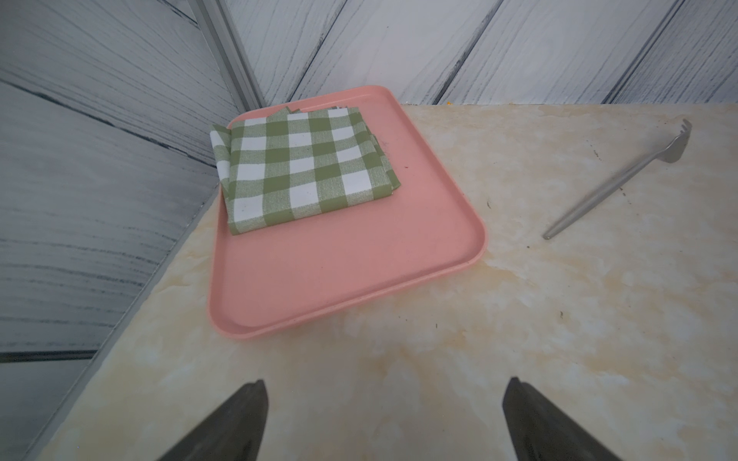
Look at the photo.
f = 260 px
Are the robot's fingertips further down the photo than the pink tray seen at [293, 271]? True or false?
True.

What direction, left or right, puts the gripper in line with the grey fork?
The grey fork? right.

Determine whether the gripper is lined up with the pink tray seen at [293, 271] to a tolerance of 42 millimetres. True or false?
False

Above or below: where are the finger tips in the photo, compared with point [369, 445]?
The finger tips appear above point [369, 445] in the photo.

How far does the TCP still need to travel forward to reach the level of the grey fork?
205 millimetres or so.

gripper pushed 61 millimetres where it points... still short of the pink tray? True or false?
True

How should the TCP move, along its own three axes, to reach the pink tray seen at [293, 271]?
The gripper should go 65 millimetres to the left, 26 millimetres down and 111 millimetres forward.

